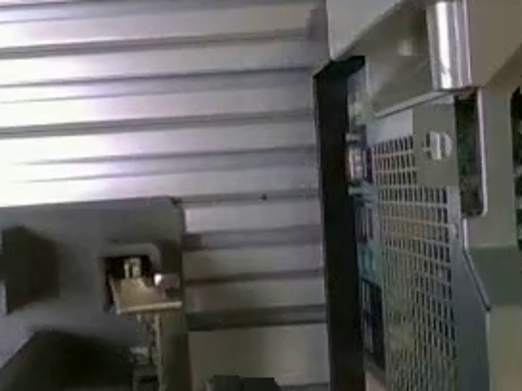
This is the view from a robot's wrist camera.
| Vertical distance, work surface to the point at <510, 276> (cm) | 16.0 |
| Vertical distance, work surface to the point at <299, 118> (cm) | 0.0 |
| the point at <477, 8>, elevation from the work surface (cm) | 16.5 |
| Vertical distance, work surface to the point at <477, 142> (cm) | 15.1 |
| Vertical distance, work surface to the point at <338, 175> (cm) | 1.9 |
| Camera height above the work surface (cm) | 37.7 |
